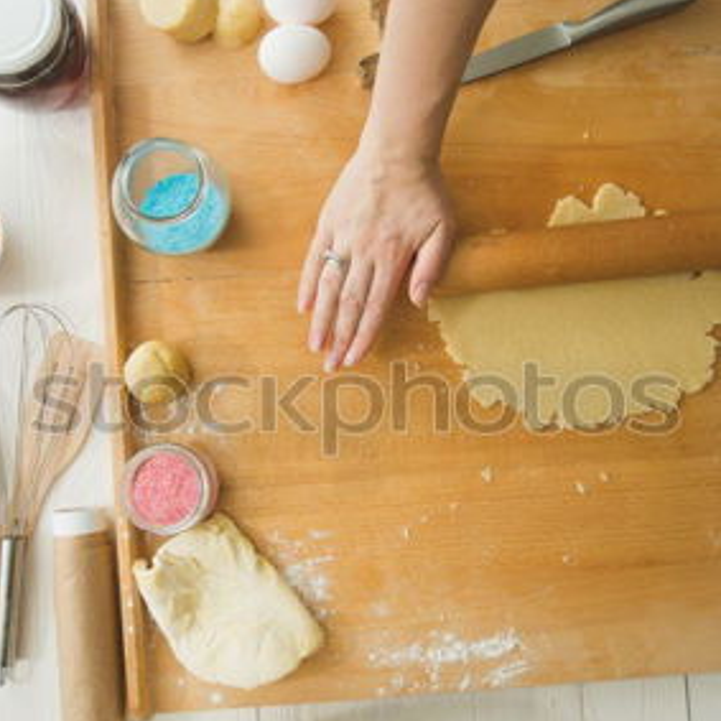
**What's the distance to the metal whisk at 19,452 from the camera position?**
0.976 meters

